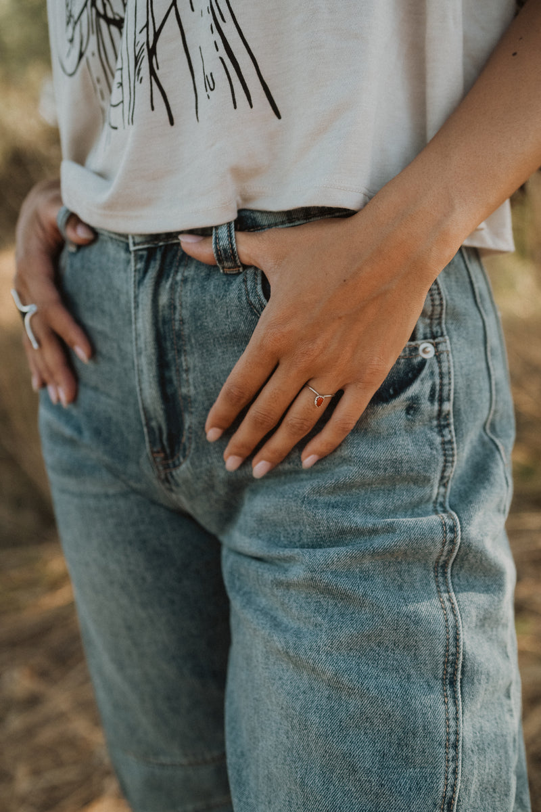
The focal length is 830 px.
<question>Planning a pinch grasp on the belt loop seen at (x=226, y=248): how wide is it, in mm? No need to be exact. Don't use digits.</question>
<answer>fifteen millimetres</answer>
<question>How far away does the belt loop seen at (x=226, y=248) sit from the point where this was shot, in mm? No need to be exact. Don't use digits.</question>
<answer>five hundred twenty-eight millimetres</answer>
